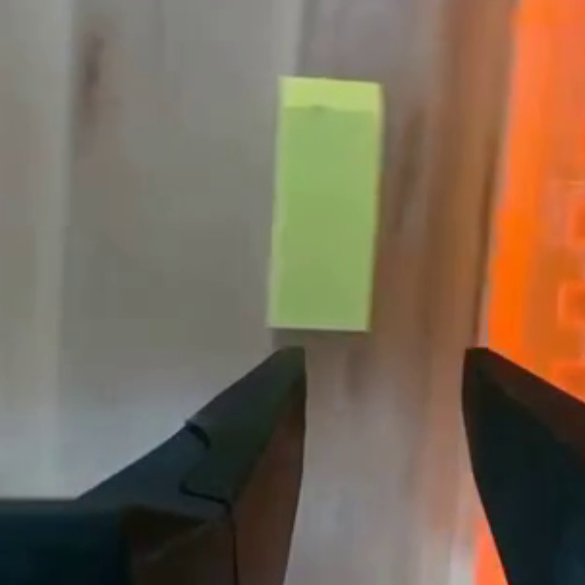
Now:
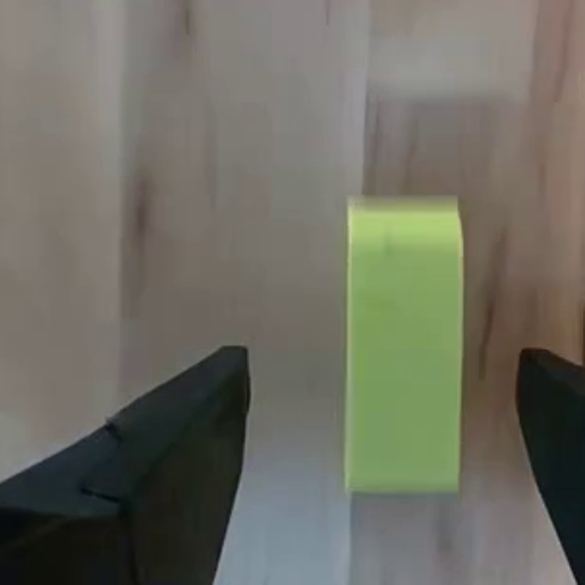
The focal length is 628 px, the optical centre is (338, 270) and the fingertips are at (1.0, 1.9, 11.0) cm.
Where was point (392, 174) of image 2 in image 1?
[323, 56]
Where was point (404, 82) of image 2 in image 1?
out of view
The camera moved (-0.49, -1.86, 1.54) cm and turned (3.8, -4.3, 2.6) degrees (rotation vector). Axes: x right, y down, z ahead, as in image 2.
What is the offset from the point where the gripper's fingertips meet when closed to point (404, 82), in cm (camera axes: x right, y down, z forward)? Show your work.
Match in image 1: out of view, so can't triangulate
Depth ≈ 11.4 cm
Right of the camera = (x − centre x) × depth ÷ focal length = (404 − 338) × 11.4 ÷ 628 = 1.2 cm
Down from the camera = (y − centre y) × depth ÷ focal length = (82 − 270) × 11.4 ÷ 628 = -3.4 cm
From the fingertips = (right, down, depth) − fingertips = (1.2, -3.4, 11.4) − (1.0, 1.9, 11.0) = (0.2, -5.3, 0.4) cm
Between the fingers? no
